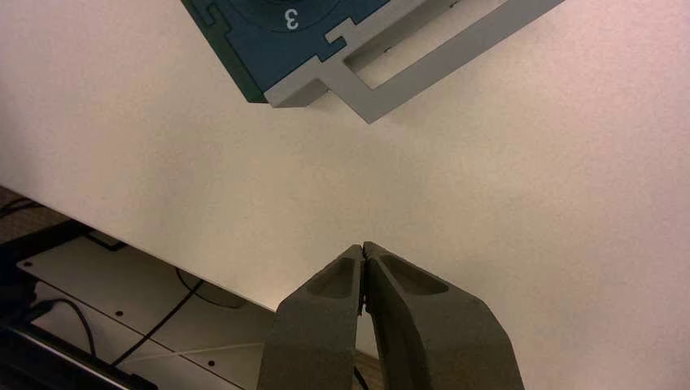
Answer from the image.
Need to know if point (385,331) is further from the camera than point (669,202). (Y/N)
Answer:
N
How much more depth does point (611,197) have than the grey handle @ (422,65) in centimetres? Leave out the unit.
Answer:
7.9
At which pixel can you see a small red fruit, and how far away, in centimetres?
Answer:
not in view
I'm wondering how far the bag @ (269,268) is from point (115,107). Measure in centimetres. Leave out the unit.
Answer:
not in view
